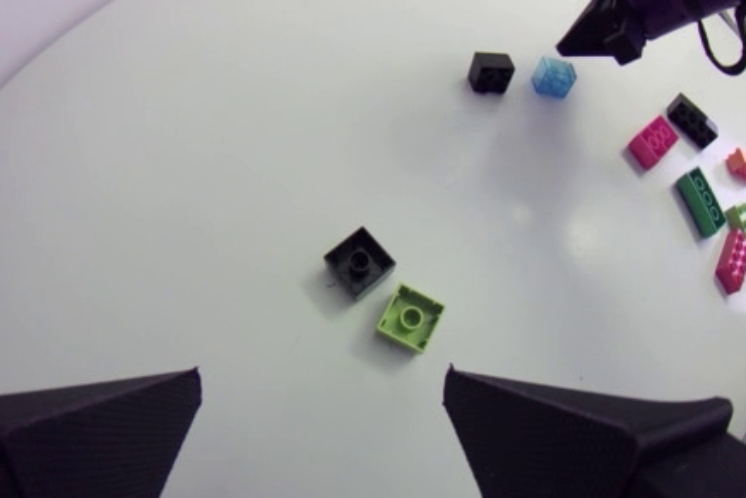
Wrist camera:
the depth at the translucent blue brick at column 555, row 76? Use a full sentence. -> Looking through the camera, the translucent blue brick at column 555, row 76 is about 25.3 cm away.
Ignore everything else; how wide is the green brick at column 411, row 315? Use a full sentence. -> A grasp on the green brick at column 411, row 315 requires a jaw opening of about 3.3 cm.
